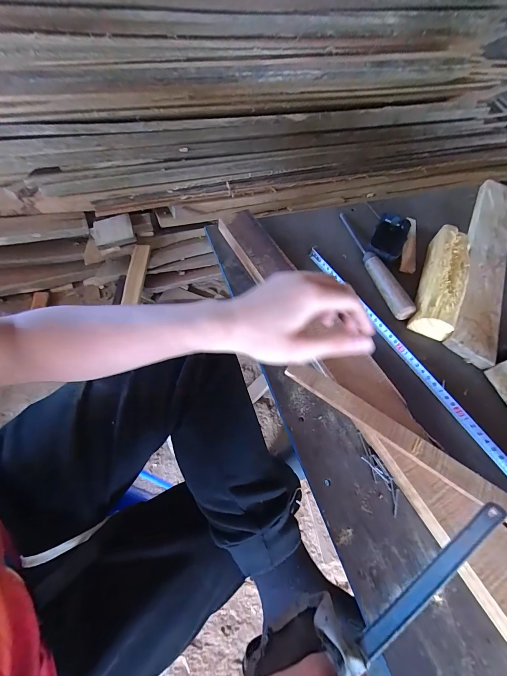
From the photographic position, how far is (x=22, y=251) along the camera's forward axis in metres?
1.176

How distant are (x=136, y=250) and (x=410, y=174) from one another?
129.5 centimetres

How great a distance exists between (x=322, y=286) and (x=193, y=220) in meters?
1.058

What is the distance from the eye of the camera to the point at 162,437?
1.451 ft

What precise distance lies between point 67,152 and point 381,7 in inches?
48.92

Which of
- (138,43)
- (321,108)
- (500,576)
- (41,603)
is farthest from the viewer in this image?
(321,108)

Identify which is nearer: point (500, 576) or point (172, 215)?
point (500, 576)

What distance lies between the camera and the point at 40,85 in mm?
984

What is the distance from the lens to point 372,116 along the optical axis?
1.188m

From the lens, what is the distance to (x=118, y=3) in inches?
34.42

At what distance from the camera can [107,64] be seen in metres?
1.004

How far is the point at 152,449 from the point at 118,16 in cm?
127.2

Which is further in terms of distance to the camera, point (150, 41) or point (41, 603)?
point (150, 41)

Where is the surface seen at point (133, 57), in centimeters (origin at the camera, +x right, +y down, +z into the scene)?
(-41.3, -96.3, 101.5)

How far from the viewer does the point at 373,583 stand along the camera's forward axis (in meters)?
0.270

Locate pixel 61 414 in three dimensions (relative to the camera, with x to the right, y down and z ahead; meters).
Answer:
(-0.261, 0.104, 0.401)

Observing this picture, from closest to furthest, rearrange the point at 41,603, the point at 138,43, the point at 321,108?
1. the point at 41,603
2. the point at 138,43
3. the point at 321,108

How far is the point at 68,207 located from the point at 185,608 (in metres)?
1.418

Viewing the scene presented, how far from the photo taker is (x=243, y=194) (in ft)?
3.979

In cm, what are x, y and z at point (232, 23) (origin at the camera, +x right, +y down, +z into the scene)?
(-7.2, -107.2, 100.7)

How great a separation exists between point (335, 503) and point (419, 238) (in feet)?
1.490

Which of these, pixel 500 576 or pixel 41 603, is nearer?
pixel 500 576

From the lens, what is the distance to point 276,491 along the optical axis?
0.421m
